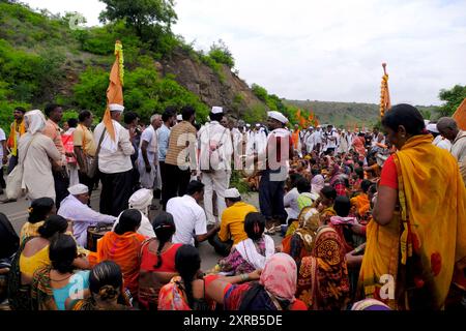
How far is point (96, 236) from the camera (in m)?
4.584
